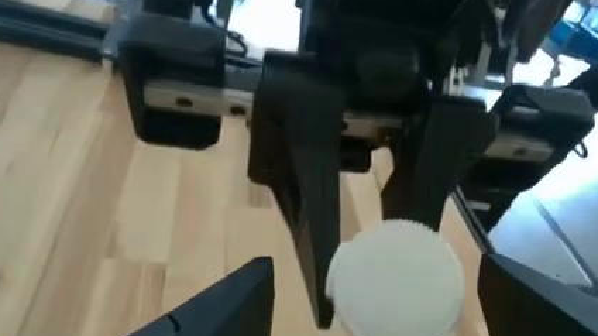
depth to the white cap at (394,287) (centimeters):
8.6
